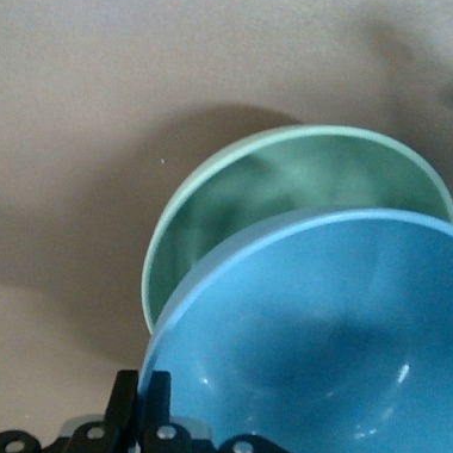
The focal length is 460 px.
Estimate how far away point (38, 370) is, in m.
0.268
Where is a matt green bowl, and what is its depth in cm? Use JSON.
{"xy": [280, 169], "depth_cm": 21.8}
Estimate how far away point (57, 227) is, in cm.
22.8
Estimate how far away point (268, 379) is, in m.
0.198
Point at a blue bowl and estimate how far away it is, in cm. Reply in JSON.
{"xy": [357, 336], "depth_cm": 19.0}
